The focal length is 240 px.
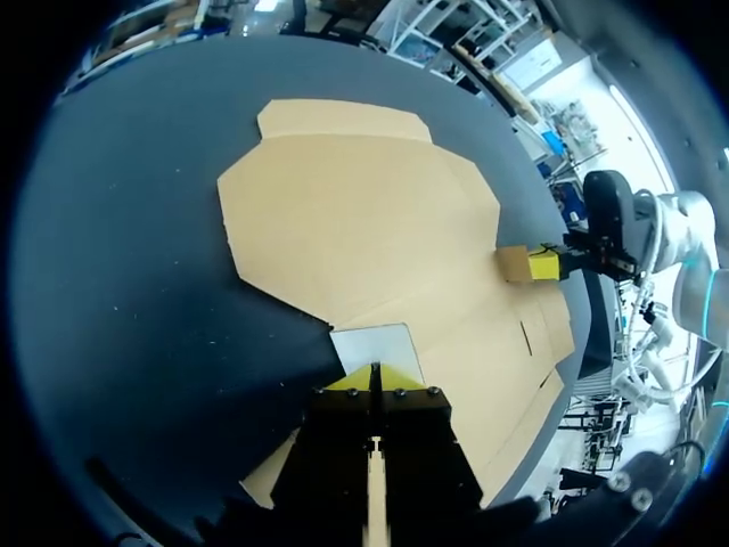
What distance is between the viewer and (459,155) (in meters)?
0.27

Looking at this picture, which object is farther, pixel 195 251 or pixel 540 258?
pixel 540 258

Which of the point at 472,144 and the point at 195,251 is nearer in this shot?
the point at 195,251

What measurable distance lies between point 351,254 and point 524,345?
0.21 metres

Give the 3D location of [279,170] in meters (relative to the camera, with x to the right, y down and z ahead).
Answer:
(-0.063, -0.074, 0.138)

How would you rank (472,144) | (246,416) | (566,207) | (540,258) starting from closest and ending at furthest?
1. (246,416)
2. (540,258)
3. (472,144)
4. (566,207)

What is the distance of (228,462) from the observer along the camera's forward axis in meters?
0.08

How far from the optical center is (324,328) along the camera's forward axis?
0.13m

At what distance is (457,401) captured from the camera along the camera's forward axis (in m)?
0.16

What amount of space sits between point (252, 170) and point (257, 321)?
0.10 metres

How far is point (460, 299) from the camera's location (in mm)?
186

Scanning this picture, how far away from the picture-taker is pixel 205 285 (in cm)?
10.2

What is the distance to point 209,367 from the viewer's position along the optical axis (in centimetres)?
9.2

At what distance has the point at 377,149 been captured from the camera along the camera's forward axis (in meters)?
0.19

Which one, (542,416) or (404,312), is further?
(542,416)

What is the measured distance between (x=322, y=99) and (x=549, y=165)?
4.29m

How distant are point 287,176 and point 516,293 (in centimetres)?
25.2

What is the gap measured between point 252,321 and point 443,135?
1.000 feet

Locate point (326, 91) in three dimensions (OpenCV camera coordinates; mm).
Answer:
(-50, -197, 186)

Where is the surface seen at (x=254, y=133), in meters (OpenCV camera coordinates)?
(-0.090, -0.110, 0.137)

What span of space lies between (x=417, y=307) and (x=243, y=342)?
112 millimetres

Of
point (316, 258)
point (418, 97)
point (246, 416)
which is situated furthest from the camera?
point (418, 97)

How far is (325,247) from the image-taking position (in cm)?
14.0
